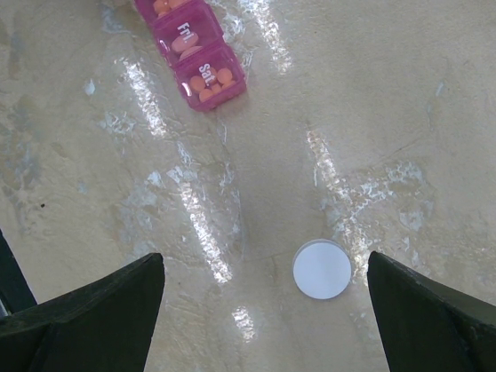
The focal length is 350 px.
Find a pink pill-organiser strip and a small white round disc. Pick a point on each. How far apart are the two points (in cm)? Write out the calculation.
Pink pill-organiser strip: at (187, 31), depth: about 21.5 cm
Small white round disc: at (321, 264), depth: about 23.2 cm
Gap in the image plane: about 16.9 cm
Depth gap = 23.2 - 21.5 = 1.7 cm
Distance = sqrt(gap in the image plane^2 + depth gap^2) = sqrt(16.9^2 + 1.7^2) = 17.0 cm
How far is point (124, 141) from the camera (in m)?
0.24
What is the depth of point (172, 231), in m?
0.25
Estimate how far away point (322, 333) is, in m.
0.25
